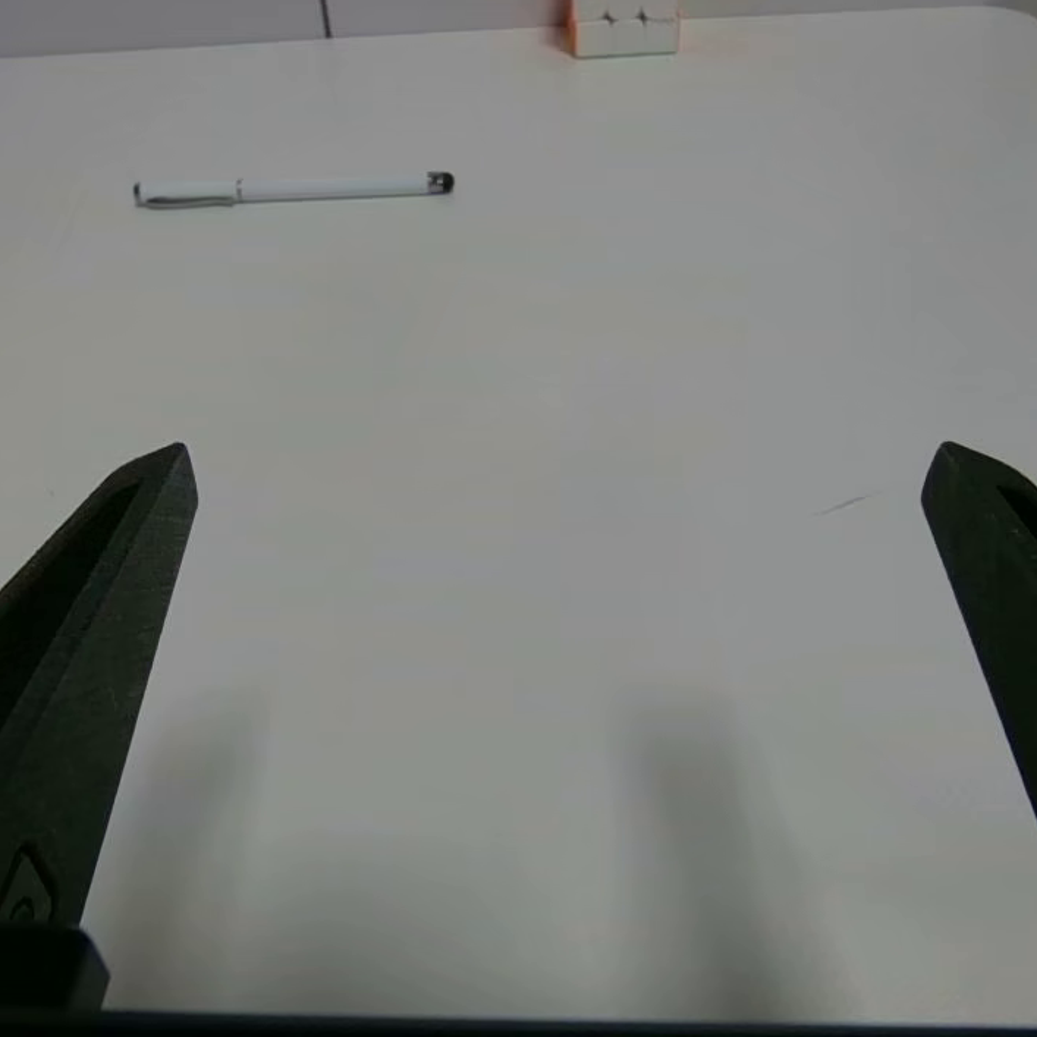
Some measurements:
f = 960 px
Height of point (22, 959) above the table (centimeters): 12.8
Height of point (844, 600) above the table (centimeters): 0.0
